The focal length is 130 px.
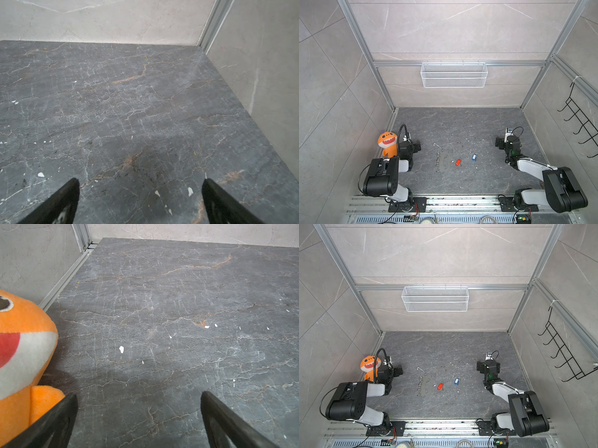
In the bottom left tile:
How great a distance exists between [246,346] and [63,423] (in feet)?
0.709

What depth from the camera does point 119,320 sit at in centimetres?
19.7

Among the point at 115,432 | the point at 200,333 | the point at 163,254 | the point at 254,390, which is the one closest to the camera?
the point at 115,432

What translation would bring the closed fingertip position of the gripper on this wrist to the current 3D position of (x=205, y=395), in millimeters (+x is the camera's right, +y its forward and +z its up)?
(49, 2, 6)

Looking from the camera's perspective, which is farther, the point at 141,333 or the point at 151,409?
the point at 141,333

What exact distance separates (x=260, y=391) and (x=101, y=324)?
0.214 metres

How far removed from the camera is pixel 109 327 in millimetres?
189

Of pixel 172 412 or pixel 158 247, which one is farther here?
pixel 158 247

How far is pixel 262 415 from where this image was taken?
141mm

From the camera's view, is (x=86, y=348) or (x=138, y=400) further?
(x=86, y=348)

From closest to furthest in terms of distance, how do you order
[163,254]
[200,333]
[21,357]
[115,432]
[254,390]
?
[21,357], [115,432], [254,390], [200,333], [163,254]

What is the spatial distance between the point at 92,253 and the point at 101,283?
0.130 meters

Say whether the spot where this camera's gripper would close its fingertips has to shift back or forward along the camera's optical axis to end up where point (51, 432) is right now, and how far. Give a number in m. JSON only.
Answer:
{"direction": "back", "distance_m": 0.028}

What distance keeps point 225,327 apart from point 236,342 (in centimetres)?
2.4

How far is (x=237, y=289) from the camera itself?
0.794 feet

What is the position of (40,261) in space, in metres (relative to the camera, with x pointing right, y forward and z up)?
(-0.249, 0.259, 0.159)

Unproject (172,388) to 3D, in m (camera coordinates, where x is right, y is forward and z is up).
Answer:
(0.026, 0.149, -0.055)

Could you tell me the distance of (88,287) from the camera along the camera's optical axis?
236 mm

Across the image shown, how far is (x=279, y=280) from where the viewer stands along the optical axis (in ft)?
0.849

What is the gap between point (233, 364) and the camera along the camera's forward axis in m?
0.167

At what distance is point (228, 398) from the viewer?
5.78 inches

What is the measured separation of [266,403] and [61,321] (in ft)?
0.931

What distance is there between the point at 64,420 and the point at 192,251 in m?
0.377

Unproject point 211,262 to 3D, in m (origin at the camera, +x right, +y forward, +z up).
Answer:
(0.139, 0.290, 0.157)

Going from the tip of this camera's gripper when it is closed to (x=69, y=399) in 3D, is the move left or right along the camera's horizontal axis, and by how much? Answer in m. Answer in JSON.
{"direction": "left", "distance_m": 0.045}

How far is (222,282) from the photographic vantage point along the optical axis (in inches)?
9.90

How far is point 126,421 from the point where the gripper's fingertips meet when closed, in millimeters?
51
